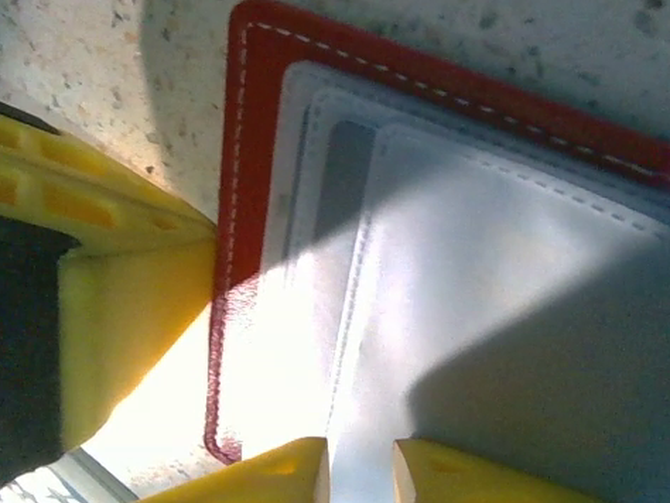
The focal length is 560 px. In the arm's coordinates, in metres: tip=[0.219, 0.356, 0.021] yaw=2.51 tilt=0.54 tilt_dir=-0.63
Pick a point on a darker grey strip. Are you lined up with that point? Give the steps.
Darker grey strip: pixel (347, 171)
Spot straight below the gripper: (376, 449)
Error right in the image ≈ -0.004 m
Error up in the image ≈ 0.049 m
Image right, in the arm's axes = (cos(yaw), sin(yaw)) = (cos(2.51), sin(2.51)) = (-0.807, 0.590)
Image up, in the arm's axes = (-sin(yaw), cos(yaw)) = (-0.590, -0.807)
Move = error right · image right + error up · image up = -0.004 · (-0.807, 0.590) + 0.049 · (-0.590, -0.807) = (-0.026, -0.042) m
Goal = tip + move = (0.219, 0.356) + (-0.026, -0.042) = (0.193, 0.314) m
Distance to move = √((-0.026)² + (-0.042)²) = 0.049 m
Lined up (within 0.02 m)? 0.049 ≥ 0.02, so no
